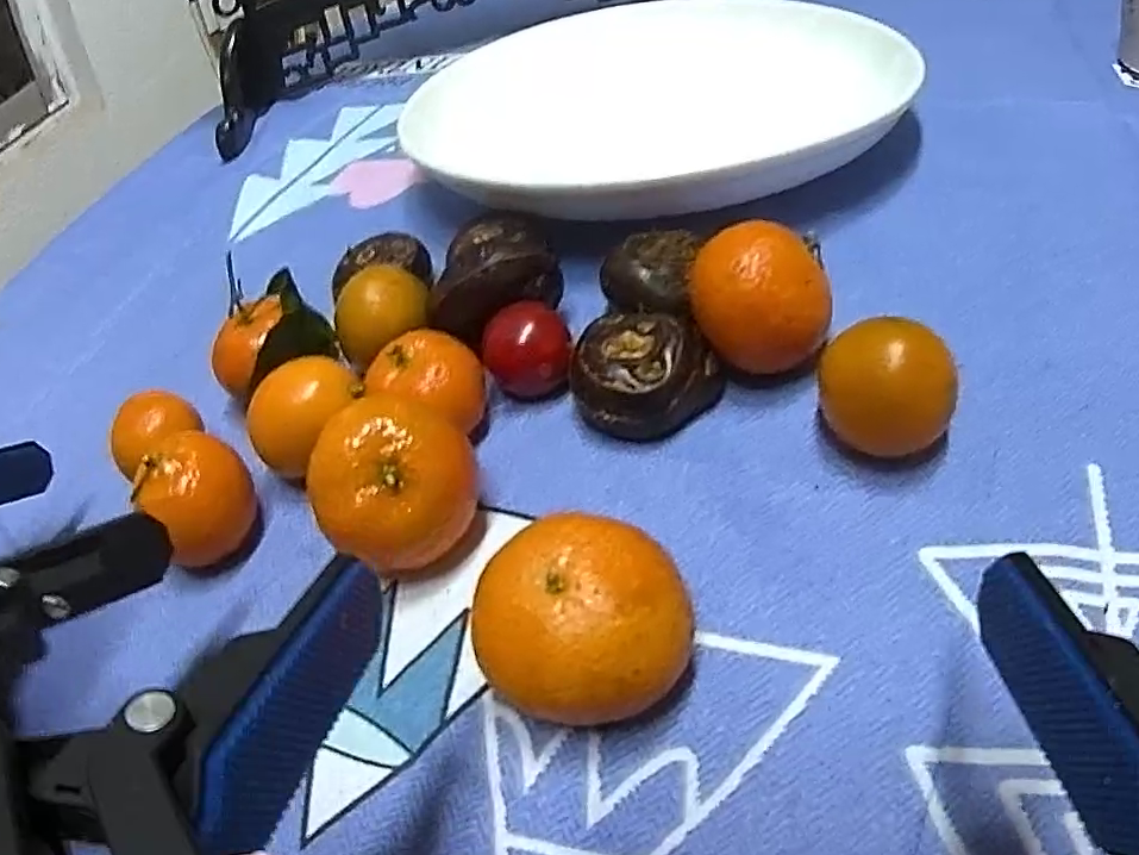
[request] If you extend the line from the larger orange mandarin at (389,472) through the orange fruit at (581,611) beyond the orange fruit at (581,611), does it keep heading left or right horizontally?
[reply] right
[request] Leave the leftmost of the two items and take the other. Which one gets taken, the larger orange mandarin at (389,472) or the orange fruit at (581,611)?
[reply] the orange fruit
